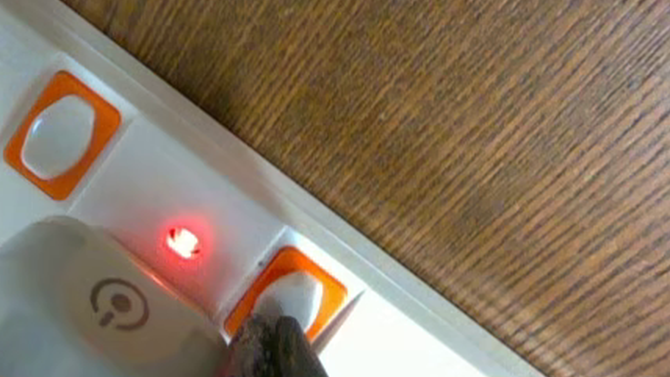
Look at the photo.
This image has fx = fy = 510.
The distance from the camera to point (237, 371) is 7.1 cm.
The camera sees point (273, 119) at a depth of 11.2 cm.
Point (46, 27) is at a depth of 9.3 cm.
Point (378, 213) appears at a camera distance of 11.7 cm.
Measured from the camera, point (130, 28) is 10.8 cm away.
